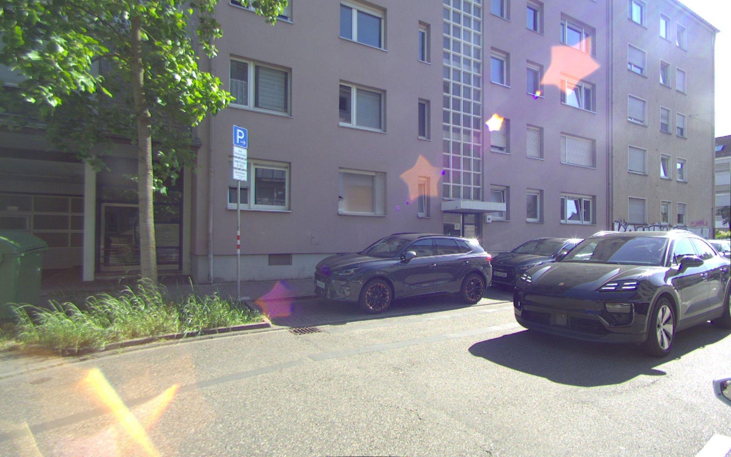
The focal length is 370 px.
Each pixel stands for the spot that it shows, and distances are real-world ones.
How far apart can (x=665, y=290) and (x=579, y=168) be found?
15208 mm

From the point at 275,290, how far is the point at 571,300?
6.31 m

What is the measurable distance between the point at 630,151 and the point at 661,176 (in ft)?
11.8

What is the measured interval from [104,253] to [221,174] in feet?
19.8

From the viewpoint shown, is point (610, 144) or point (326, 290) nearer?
point (326, 290)

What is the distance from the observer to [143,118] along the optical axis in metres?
6.37

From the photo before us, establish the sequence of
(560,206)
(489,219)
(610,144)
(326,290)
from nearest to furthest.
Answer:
(326,290) < (489,219) < (560,206) < (610,144)

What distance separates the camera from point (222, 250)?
1029 cm

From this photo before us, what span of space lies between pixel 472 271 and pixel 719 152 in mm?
62563

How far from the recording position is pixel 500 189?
16783mm

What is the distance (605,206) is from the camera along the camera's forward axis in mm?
19635

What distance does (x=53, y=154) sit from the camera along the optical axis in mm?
10090

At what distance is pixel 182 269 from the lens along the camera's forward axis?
11.6 m

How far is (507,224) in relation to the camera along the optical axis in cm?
1601

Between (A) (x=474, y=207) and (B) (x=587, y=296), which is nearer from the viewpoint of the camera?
(B) (x=587, y=296)

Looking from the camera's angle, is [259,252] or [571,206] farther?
[571,206]

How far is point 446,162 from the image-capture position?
14536mm

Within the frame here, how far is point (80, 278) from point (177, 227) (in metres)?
2.81

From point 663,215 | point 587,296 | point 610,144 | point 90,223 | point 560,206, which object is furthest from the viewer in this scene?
point 663,215

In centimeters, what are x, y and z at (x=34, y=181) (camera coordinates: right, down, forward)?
(-1240, -178, 1392)

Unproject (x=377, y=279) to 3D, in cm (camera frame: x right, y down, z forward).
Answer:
(19, 96, 779)

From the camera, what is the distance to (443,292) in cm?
980

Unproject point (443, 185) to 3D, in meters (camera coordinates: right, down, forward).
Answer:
(2.93, -1.73, 14.61)
